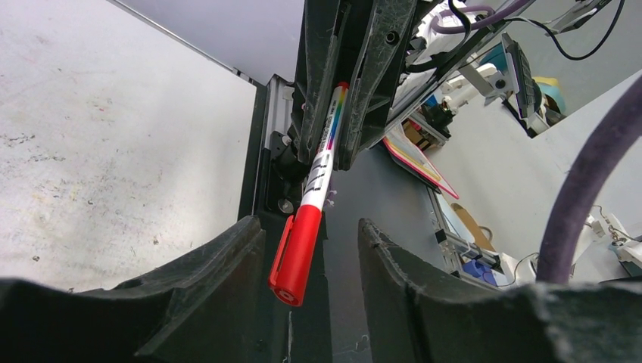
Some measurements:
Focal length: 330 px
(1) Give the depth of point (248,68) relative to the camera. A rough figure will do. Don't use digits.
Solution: thirty inches
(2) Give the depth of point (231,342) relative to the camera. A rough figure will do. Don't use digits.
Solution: four inches
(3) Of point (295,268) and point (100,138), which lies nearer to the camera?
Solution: point (295,268)
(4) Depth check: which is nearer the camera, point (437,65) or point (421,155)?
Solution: point (437,65)
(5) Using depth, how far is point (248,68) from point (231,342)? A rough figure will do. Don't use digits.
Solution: thirty inches
